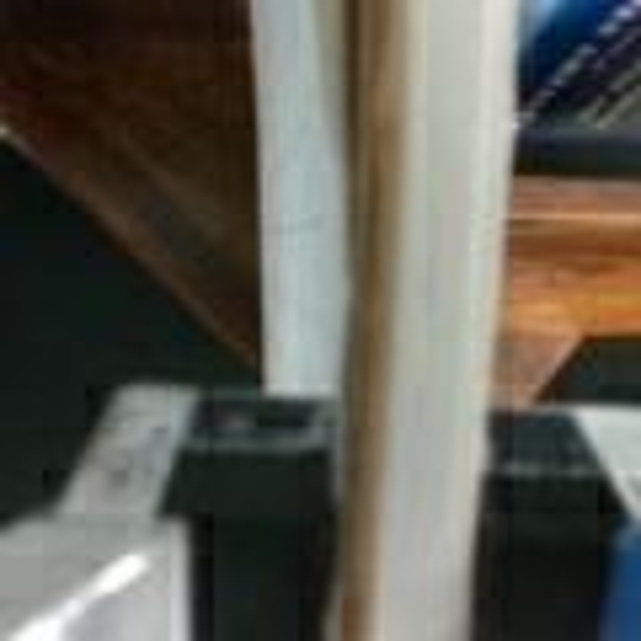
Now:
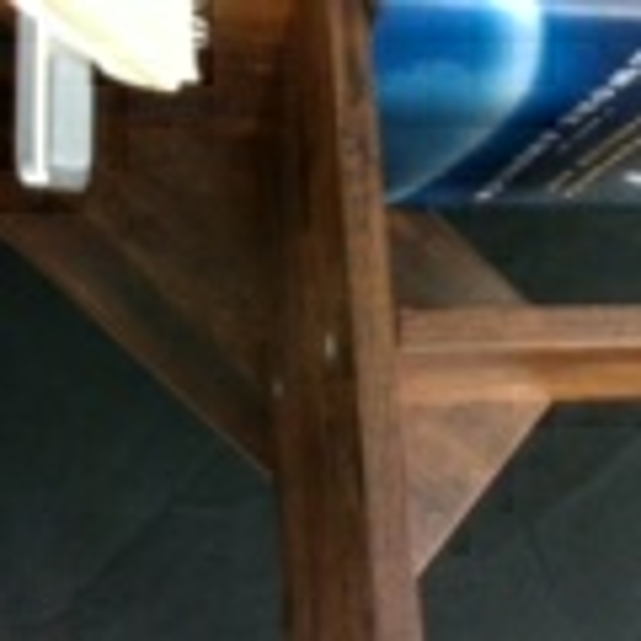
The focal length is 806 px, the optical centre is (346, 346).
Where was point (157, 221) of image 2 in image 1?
[188, 147]
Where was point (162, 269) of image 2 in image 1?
[194, 195]
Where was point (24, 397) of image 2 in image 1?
[44, 360]
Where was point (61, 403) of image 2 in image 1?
[82, 365]
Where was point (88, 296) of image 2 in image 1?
[120, 219]
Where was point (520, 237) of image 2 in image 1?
hidden
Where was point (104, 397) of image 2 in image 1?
[124, 360]
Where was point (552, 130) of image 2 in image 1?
[589, 45]
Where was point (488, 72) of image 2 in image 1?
out of view
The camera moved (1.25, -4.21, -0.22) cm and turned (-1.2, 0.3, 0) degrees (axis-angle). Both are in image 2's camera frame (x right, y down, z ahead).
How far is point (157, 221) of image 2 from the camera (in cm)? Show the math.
In image 1: (188, 147)
Lens distortion: small
Without the rotation = (188, 147) rotated by (1.2, -0.3, 0) degrees = (183, 129)
Shift in y = 129 - 221 = -92 px
Pixels from centre = 129 - 346 = -217 px
Depth = (focal length · move down - pixels from centre · move ahead) / shift = (806 · (-4.21) - (-217) · (-0.22)) / (-92) = (-3393.26 - 47.74) / (-92) = -3441 / (-92) = 37.4 cm
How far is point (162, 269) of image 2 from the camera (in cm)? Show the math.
In image 1: (194, 195)
Lens distortion: small
Without the rotation = (194, 195) rotated by (1.2, -0.3, 0) degrees = (189, 177)
Shift in y = 177 - 269 = -92 px
Pixels from centre = 177 - 346 = -169 px
Depth = (focal length · move down - pixels from centre · move ahead) / shift = (806 · (-4.21) - (-169) · (-0.22)) / (-92) = (-3393.26 - 37.18) / (-92) = -3430.44 / (-92) = 37.3 cm
